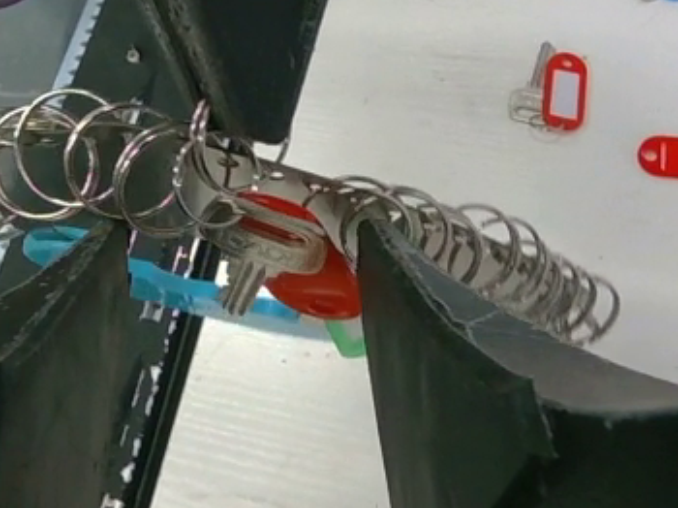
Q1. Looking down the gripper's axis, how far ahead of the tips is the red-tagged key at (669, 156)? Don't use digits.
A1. Six inches.

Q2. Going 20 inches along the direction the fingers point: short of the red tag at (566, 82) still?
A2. No.

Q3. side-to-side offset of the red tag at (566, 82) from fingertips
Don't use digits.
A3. Right: seven inches.

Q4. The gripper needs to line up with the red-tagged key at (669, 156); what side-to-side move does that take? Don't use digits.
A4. Right: eight inches.

